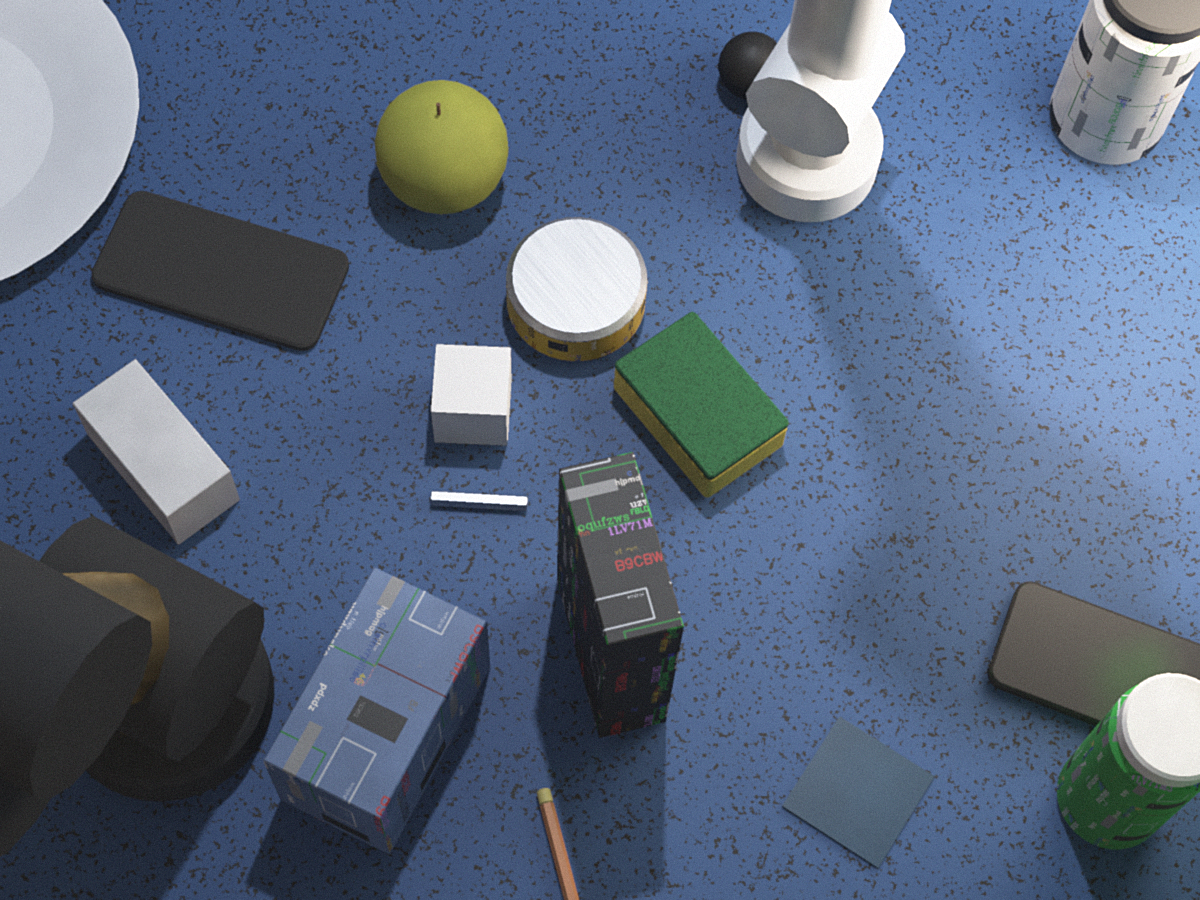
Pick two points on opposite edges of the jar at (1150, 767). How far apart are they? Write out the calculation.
Real size: about 5.7 cm
Endpoints: (1099, 724), (1189, 800)
Size in the image = sqrt((1189 - 1099)^2 + (800 - 724)^2) = 118 px
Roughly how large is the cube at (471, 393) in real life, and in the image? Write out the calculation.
Real size: about 5.9 cm
Endpoints: (469, 443), (473, 346)
Size in the image = sqrt((473 - 469)^2 + (443 - 346)^2) = 97 px
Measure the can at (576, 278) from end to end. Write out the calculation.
Real size: about 8.9 cm
Endpoints: (576, 217), (576, 361)
Size in the image = 361 - 217 = 144 px
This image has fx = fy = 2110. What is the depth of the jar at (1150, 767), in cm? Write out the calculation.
Distance from the camera = focal length * real size / size in the image = 2110 * 5.7 / 118 = 101.9 cm
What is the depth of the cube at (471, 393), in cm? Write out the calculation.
Distance from the camera = focal length * real size / size in the image = 2110 * 5.9 / 97 = 128.3 cm
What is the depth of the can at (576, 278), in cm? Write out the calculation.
Distance from the camera = focal length * real size / size in the image = 2110 * 8.9 / 144 = 130.4 cm
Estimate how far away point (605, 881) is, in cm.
115.5
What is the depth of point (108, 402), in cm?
121.5
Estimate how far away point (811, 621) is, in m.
1.219
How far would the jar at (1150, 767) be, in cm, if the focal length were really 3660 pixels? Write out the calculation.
Distance from the camera = focal length * real size / size in the image = 3660 * 5.7 / 118 = 176.8 cm
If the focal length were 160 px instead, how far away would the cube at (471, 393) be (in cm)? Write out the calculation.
Distance from the camera = focal length * real size / size in the image = 160 * 5.9 / 97 = 9.7 cm
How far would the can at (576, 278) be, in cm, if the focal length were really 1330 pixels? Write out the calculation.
Distance from the camera = focal length * real size / size in the image = 1330 * 8.9 / 144 = 82.2 cm
